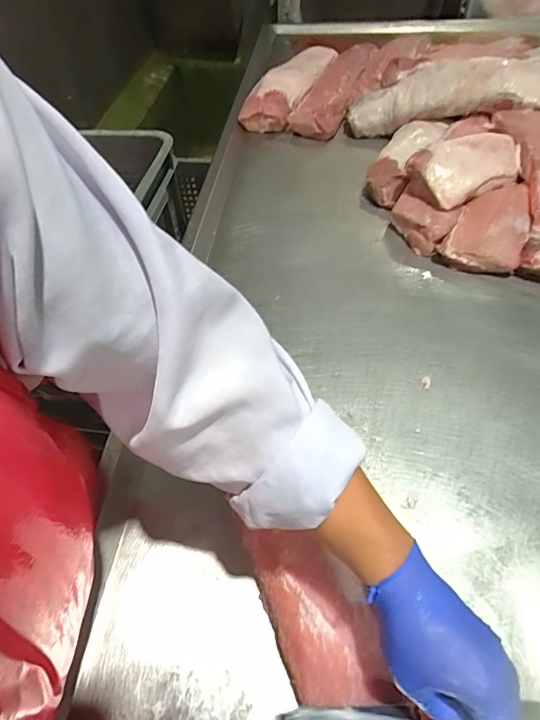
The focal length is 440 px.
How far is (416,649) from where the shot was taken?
31.4 centimetres

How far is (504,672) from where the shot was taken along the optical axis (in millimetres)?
318

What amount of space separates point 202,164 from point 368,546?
1.112 metres

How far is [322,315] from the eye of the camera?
2.431 ft

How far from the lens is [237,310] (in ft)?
1.044

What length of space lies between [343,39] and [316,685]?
178.1cm

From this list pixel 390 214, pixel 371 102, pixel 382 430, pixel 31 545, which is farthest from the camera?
pixel 371 102

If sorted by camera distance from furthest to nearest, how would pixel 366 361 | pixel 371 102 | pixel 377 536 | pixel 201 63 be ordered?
pixel 201 63, pixel 371 102, pixel 366 361, pixel 377 536

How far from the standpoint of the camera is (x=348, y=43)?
148.9cm

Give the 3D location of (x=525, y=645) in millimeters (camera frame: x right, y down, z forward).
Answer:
(255, 284, 435)

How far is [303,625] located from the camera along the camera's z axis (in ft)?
1.330

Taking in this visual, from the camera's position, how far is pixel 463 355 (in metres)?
0.665

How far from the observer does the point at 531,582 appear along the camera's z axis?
18.43 inches

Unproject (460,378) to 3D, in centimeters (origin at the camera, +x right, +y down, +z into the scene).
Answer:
(28.0, 2.7, 64.0)

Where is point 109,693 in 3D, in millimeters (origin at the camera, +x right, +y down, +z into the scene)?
(-158, 328, 429)

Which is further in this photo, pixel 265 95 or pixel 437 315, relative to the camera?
pixel 265 95

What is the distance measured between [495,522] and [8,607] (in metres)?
0.489

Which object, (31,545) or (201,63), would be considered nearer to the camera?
(31,545)

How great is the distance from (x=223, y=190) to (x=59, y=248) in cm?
80.2

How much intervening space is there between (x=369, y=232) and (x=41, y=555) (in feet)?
2.520

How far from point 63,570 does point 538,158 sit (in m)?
0.965

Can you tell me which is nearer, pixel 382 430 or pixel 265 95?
pixel 382 430

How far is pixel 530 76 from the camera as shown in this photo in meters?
1.007
